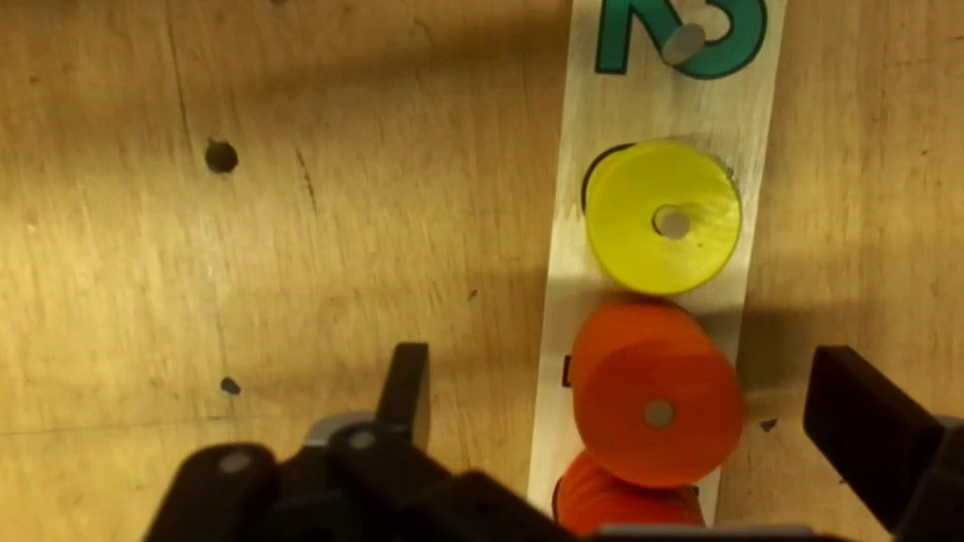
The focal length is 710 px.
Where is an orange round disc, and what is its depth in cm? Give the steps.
Pixel: (652, 376)
Opposite edges: (573, 404), (738, 381)
Apparent size = sqrt((738 - 573)^2 + (404 - 381)^2) = 167 px
Real size ≈ 3.7 cm
Depth = focal length * real size / apparent size = 710 * 3.7 / 167 = 15.7 cm
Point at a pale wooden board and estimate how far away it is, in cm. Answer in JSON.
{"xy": [643, 104], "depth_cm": 19.2}
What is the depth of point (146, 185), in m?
0.21
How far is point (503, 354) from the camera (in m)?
0.21
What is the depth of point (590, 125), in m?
0.19
